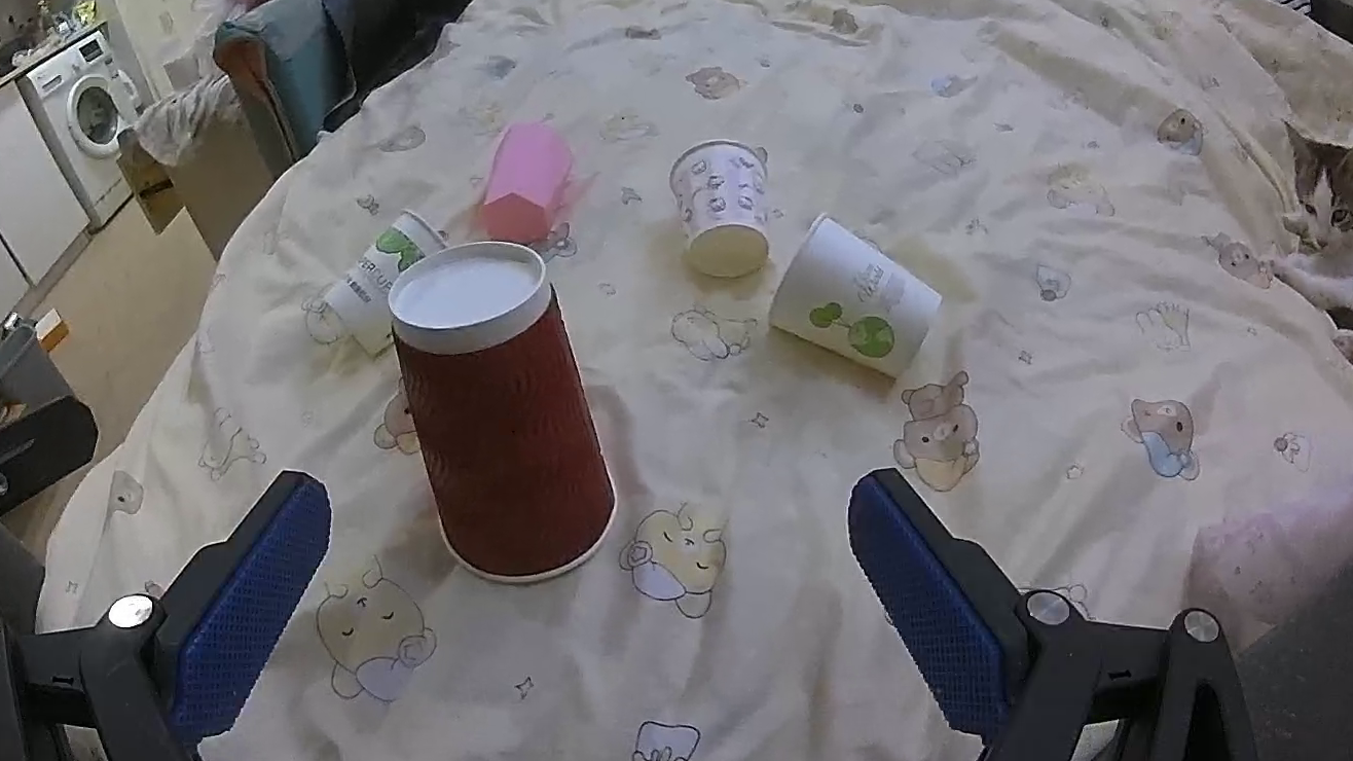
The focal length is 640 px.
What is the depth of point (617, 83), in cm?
67.3
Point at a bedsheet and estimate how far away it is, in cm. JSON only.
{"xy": [1067, 143], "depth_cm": 43.1}
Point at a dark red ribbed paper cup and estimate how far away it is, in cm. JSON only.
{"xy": [490, 375], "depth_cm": 21.5}
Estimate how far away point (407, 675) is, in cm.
22.5
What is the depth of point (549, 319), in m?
0.225
